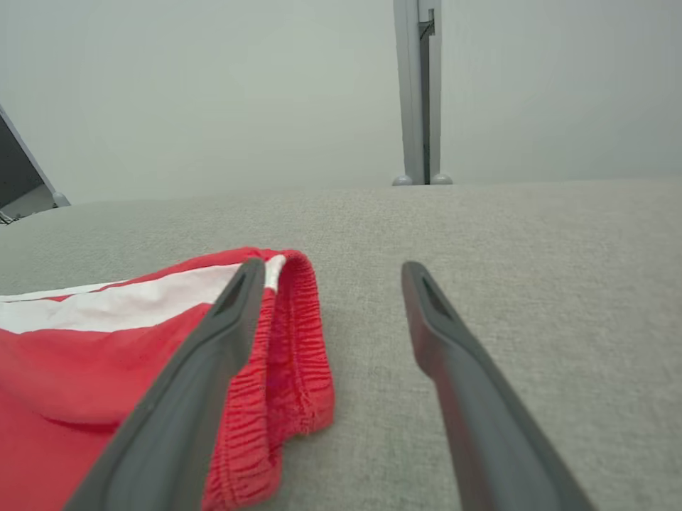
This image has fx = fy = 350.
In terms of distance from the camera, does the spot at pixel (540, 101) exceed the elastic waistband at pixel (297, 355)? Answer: Yes.
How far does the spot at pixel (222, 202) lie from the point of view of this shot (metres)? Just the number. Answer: 0.407
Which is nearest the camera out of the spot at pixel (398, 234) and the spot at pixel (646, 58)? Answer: spot at pixel (398, 234)
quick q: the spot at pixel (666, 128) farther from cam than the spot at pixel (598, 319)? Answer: Yes.
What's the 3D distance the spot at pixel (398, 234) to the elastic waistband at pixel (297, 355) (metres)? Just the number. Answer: 0.144
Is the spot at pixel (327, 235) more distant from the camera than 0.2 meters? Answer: Yes.
